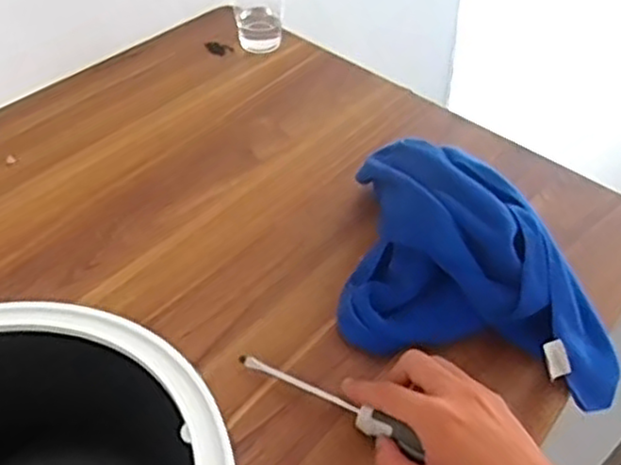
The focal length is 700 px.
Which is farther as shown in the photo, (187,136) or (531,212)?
(187,136)

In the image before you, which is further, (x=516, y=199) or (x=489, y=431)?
(x=516, y=199)

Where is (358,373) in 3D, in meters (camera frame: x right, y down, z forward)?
(0.037, 0.102, 0.526)

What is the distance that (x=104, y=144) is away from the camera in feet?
2.315

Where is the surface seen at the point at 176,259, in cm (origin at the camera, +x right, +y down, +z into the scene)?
(-10.8, 2.0, 61.1)

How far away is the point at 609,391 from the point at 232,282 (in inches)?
12.15

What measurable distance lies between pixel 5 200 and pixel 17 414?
0.289 meters

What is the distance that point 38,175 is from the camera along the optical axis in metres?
0.673

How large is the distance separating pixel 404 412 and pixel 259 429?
106 millimetres

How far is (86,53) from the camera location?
2.734ft

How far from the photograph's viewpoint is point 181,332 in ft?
1.835

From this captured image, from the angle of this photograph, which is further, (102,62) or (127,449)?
(102,62)

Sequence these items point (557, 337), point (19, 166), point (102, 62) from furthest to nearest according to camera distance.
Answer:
1. point (102, 62)
2. point (19, 166)
3. point (557, 337)

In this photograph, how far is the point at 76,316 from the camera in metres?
0.354

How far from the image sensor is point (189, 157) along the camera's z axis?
69.6 cm

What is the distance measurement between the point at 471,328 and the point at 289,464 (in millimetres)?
164

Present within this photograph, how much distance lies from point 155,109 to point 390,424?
0.428 meters

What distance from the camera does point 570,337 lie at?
52.2 cm

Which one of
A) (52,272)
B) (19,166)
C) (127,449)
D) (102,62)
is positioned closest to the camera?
(127,449)

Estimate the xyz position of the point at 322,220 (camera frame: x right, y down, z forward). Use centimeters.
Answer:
(1.3, -1.2, 64.0)

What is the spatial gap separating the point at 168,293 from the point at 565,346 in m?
0.313

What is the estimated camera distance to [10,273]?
602mm

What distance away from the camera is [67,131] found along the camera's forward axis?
0.724 m
